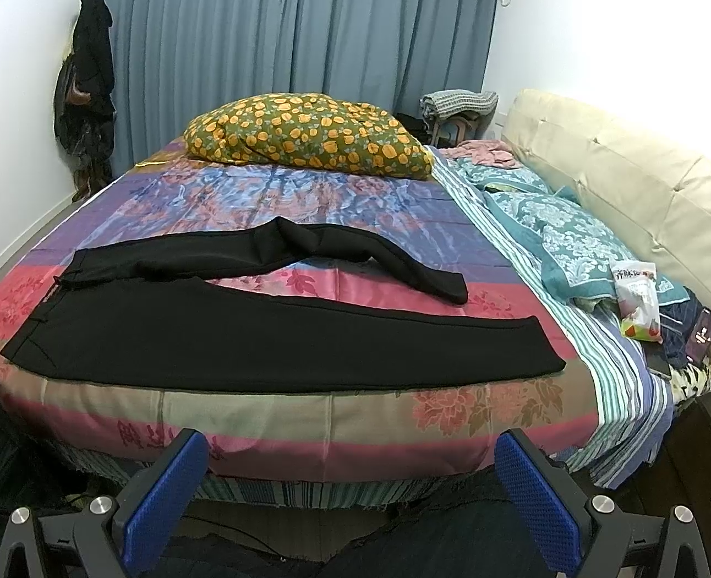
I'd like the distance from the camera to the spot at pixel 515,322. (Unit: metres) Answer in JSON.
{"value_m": 0.543}
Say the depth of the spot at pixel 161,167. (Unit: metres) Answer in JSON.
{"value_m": 1.133}
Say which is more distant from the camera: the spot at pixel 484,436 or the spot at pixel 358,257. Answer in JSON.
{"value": "spot at pixel 358,257"}
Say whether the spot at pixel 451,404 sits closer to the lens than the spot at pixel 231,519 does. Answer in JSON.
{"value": true}
